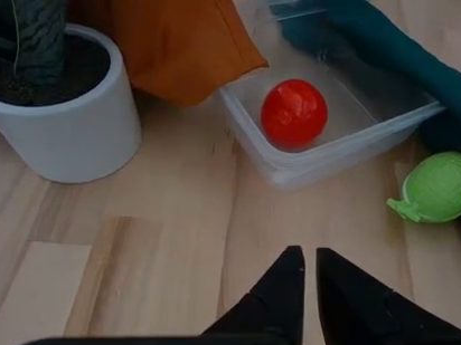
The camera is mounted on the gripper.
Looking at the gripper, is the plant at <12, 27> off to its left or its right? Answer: Left.
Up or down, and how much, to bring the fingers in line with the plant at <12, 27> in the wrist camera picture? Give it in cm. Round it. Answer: Up: 8 cm.
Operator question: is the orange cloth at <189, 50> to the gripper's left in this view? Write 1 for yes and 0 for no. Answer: 1
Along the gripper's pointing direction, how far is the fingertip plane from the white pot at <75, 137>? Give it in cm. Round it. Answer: 15 cm.
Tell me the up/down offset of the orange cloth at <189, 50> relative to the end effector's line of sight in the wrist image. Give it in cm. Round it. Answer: Up: 7 cm.
